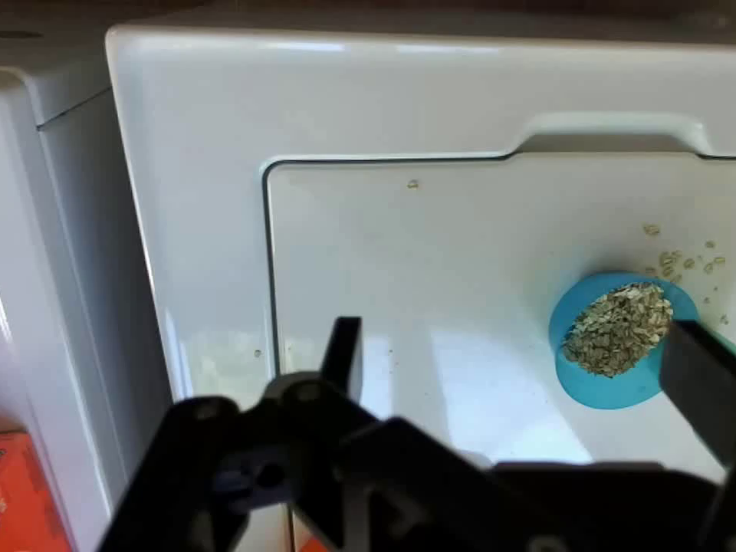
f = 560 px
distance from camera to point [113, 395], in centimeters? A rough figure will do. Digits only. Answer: 51
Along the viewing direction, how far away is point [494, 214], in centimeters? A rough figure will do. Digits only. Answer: 42
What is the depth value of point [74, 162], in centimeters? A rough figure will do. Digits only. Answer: 44
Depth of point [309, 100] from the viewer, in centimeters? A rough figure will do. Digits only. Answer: 37
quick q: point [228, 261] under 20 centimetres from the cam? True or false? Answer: false
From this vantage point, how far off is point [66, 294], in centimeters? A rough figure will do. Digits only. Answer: 43
